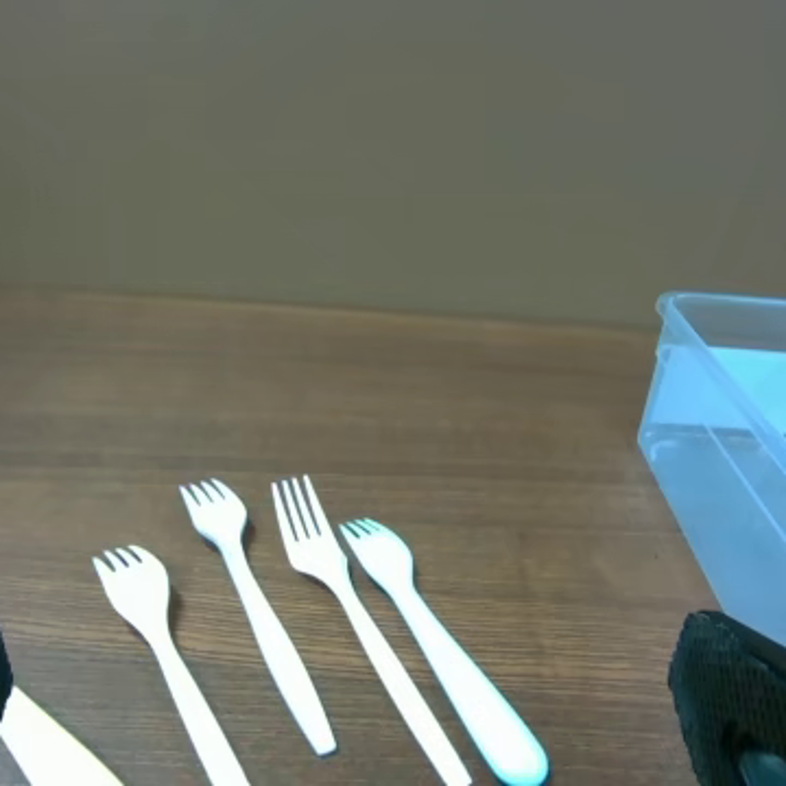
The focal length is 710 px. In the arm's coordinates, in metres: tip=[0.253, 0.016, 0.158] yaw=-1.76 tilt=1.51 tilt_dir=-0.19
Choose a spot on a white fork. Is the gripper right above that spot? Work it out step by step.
White fork: at (313, 549)
Going straight down, the gripper lands: below the image
Offset right in the image: about -0.006 m
Offset up in the image: about 0.202 m
Image right, in the arm's axes = (cos(yaw), sin(yaw)) = (cos(-1.76), sin(-1.76)) = (-0.188, -0.982)
Image up, in the arm's axes = (-sin(yaw), cos(yaw)) = (0.982, -0.188)
Move = offset right * image right + offset up * image up = -0.006 * (-0.188, -0.982) + 0.202 * (0.982, -0.188) = (0.199, -0.032) m
Goal = tip + move = (0.253, 0.016) + (0.199, -0.032) = (0.452, -0.016) m
Length of the move = sqrt(0.199^2 + (-0.032)^2) = 0.202 m
Lined up (within 0.02 m)? 0.202 >= 0.02, so no
